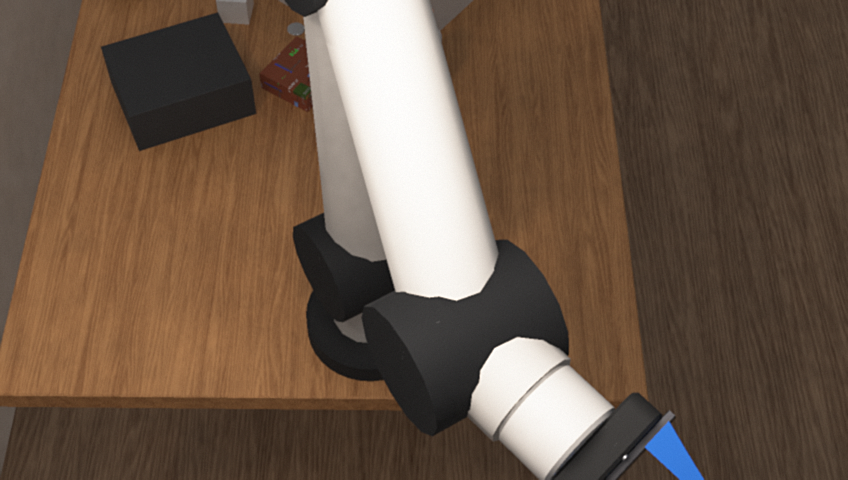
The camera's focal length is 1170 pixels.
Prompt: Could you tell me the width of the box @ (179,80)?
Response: It's about 15 cm across.

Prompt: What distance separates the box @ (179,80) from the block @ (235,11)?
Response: I get 18 cm.

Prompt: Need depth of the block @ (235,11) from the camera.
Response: I'd estimate 155 cm.

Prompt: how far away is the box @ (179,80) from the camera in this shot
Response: The depth is 142 cm.

